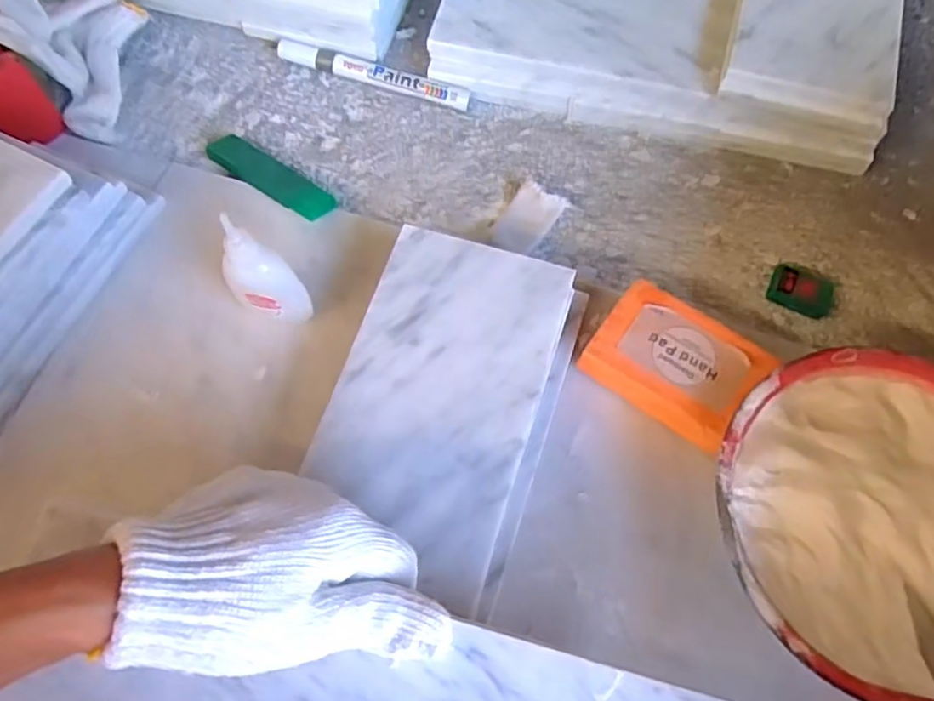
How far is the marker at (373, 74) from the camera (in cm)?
49.2
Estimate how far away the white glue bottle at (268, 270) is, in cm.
37.0
